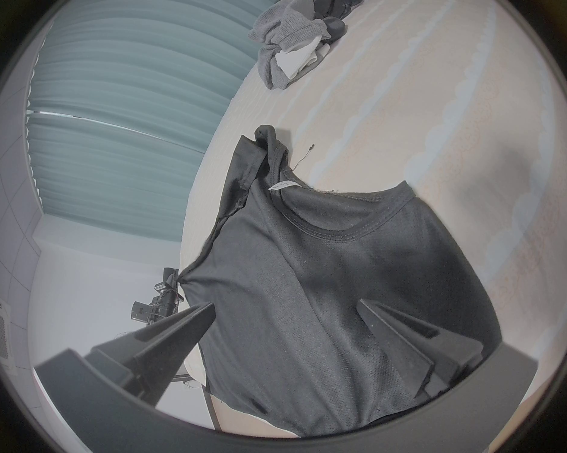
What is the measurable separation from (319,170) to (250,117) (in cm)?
35.8

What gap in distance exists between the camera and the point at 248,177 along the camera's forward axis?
0.775 ft

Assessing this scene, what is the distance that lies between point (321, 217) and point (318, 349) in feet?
0.376

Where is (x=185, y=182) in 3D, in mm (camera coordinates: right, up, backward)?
(-1119, 504, -1564)

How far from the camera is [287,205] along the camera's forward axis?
0.173m

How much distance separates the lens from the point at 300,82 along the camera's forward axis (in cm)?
21.4

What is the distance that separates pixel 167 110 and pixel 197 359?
171.1cm

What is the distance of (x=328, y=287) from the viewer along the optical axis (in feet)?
0.364

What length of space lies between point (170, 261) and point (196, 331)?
262.5cm

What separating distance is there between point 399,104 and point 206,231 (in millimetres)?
512

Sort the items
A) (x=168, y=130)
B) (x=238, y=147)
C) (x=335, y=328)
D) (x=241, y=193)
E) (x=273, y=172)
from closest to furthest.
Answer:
(x=335, y=328) → (x=273, y=172) → (x=238, y=147) → (x=241, y=193) → (x=168, y=130)

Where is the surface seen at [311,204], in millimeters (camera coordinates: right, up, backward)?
(27, 21, -148)

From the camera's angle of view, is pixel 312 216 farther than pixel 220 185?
No

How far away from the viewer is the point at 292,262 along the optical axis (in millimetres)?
134

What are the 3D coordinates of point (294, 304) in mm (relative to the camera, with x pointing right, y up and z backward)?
(10, -74, -138)

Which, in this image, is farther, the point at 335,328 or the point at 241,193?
the point at 241,193

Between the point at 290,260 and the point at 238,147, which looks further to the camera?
the point at 238,147

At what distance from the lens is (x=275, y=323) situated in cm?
15.0

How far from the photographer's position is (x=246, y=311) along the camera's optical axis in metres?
0.200

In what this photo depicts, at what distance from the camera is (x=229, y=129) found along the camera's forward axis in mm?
558

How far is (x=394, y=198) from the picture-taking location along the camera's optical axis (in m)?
0.086

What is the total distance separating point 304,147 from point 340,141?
50mm

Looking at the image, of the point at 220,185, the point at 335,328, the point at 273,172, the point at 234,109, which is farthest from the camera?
the point at 234,109
